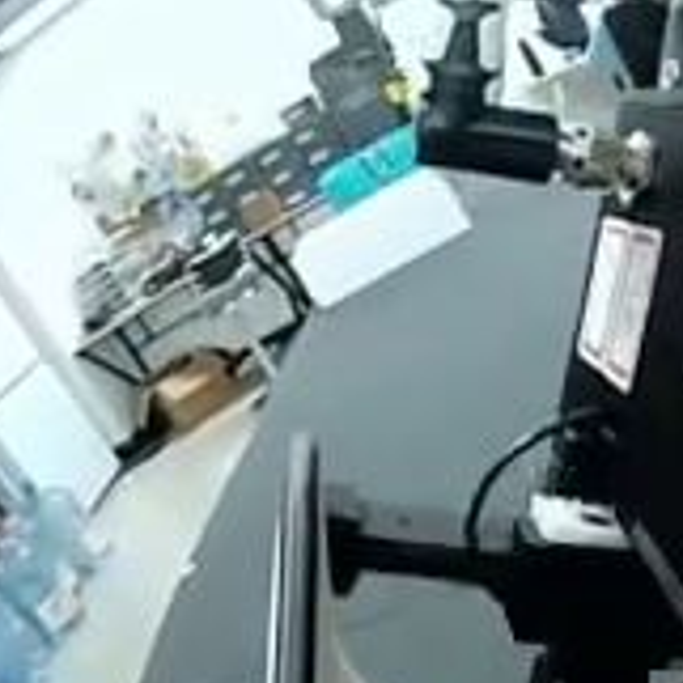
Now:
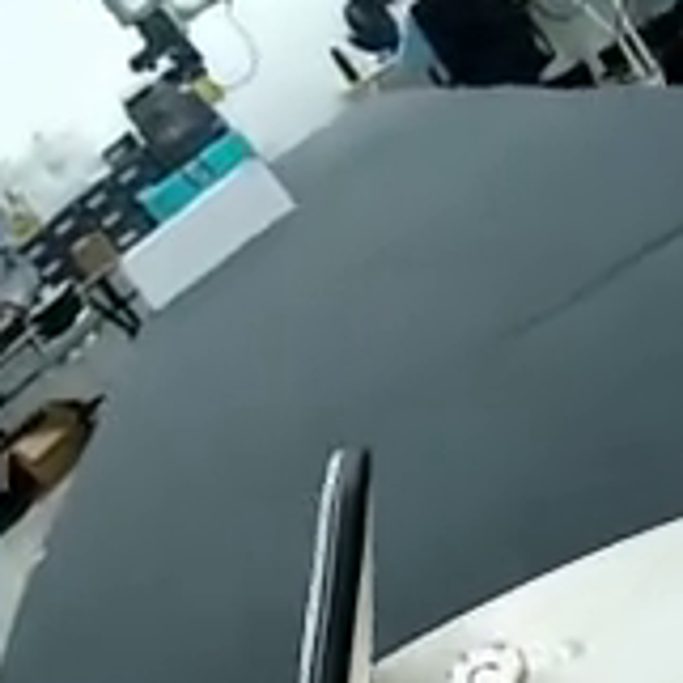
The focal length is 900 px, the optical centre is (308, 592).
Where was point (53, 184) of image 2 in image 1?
[228, 134]
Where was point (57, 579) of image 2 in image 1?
[201, 597]
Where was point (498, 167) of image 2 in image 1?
hidden
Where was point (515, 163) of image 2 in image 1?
out of view
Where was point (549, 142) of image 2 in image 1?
out of view
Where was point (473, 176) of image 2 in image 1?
hidden
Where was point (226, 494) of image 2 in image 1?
hidden
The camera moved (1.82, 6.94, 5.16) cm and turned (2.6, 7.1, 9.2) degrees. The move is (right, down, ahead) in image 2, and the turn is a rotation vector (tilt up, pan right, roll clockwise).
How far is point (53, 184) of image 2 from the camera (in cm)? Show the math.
In image 1: (228, 134)
Lens distortion: too large to triangulate
Depth ≈ 491.6 cm
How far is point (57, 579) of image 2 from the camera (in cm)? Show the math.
In image 1: (201, 597)
Lens distortion: too large to triangulate
Depth ≈ 67.8 cm
